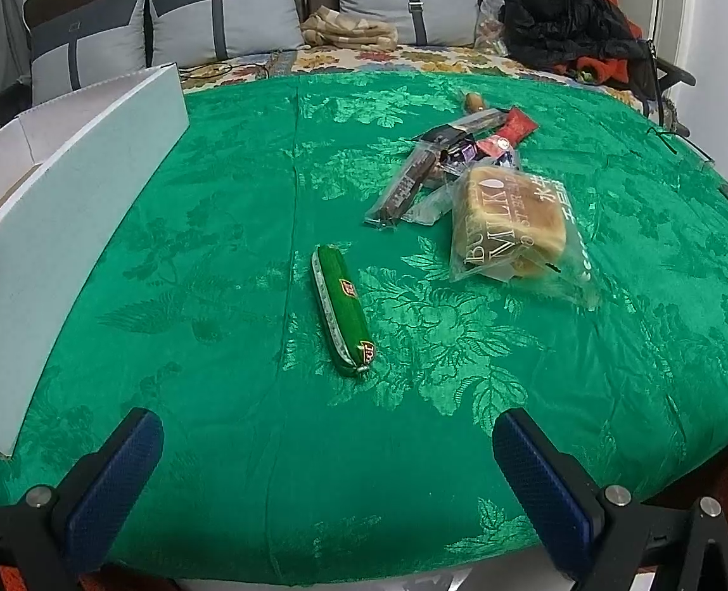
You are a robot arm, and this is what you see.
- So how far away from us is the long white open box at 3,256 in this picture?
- 16.7 centimetres
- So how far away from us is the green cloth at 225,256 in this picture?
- 28.9 centimetres
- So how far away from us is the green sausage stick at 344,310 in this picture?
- 22.6 centimetres
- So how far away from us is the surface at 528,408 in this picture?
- 20.0 centimetres
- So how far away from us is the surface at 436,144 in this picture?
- 36.7 centimetres
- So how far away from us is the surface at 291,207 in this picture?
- 33.3 centimetres
